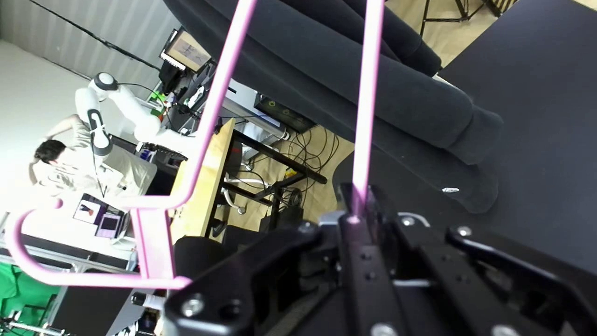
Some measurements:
Give the 3D distance separating the point at 49,90 and the point at 251,225. [meters] Reply in plain English. Answer: Around 3.34m, point to point.
distance camera the point at 156,69
[meters] Reply in plain English. Answer: 4.43m from the camera.
Out of the point at 491,138 and the point at 203,101, which one is the farther away? Reply in plain English. Answer: The point at 203,101, by depth.
Between the point at 203,101 and the point at 156,69, how far is it, in meters? Reply in plain English. Answer: roughly 1.93m
Is it the point at 49,90 or the point at 387,306 that's closer to the camera? Reply in plain English. Answer: That would be the point at 387,306.
